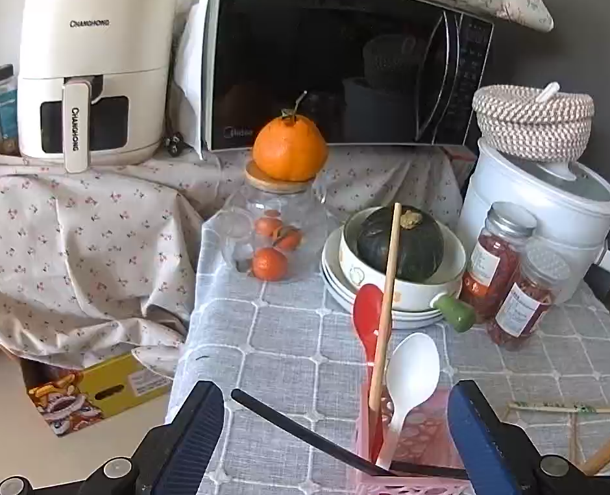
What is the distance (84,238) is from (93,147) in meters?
0.124

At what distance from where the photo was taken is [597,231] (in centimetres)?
41.7

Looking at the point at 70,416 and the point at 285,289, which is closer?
the point at 285,289

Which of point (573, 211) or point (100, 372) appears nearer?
point (573, 211)

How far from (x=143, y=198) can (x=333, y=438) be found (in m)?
0.387

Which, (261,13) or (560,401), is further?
(261,13)

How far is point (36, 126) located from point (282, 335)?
44.1cm

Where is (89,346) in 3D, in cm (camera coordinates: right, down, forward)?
(-34.5, 14.8, 55.3)

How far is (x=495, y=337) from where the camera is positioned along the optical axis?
0.437m

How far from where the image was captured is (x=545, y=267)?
37.4cm

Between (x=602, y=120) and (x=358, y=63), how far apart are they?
46.2 centimetres

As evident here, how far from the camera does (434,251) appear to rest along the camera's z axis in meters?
0.424

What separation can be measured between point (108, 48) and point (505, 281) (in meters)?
0.572

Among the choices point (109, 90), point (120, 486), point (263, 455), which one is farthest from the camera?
point (109, 90)

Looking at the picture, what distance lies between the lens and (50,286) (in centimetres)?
48.3

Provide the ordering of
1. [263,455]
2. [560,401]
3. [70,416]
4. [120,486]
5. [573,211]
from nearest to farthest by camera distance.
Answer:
[120,486] → [263,455] → [560,401] → [573,211] → [70,416]

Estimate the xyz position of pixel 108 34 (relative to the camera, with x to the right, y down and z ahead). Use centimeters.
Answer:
(-25.5, -27.7, 41.5)

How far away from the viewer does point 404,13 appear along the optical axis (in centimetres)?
49.5

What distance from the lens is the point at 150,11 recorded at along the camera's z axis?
439mm

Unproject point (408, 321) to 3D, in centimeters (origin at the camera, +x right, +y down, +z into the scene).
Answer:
(11.2, 8.0, 41.8)

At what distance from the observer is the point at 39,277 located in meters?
0.471

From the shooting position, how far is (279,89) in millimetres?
506

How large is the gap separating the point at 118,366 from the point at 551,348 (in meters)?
0.649
